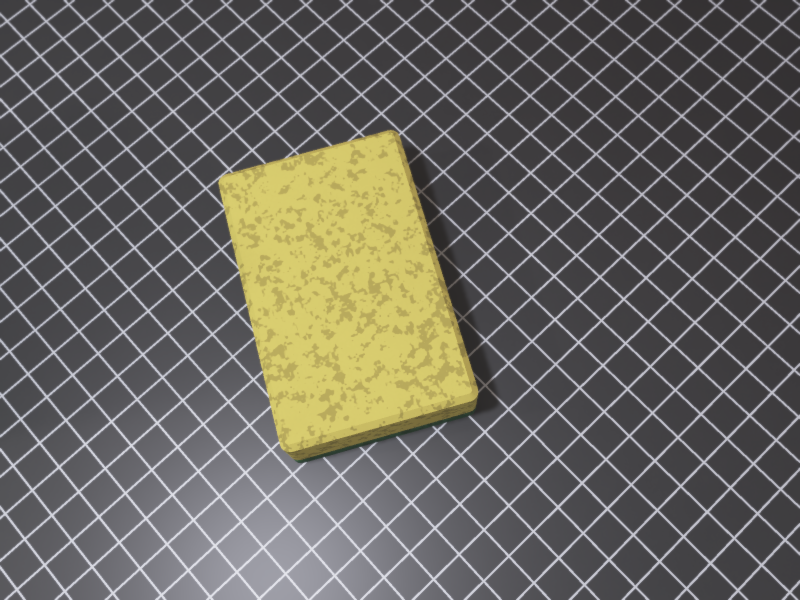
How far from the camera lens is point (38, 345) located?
319 millimetres

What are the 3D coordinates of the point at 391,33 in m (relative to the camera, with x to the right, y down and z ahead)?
(-0.003, -0.101, 0.351)

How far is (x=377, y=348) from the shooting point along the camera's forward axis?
28.5 centimetres

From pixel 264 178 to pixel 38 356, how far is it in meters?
0.100

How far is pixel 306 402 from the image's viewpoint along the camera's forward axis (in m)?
0.281

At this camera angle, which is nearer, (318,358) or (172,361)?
(318,358)

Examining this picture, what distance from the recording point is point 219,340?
31.7 cm

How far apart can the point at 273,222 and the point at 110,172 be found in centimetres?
7.9

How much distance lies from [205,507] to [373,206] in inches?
4.40

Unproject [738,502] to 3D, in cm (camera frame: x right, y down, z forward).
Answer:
(10.7, 6.4, 29.3)

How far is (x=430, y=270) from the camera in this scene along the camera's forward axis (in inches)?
11.51

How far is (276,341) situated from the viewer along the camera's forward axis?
11.32 inches

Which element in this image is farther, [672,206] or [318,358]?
[672,206]

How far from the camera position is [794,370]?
30.5 centimetres

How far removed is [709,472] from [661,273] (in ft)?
0.224

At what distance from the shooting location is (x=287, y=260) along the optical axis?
0.296 m

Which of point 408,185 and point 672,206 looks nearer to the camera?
point 408,185

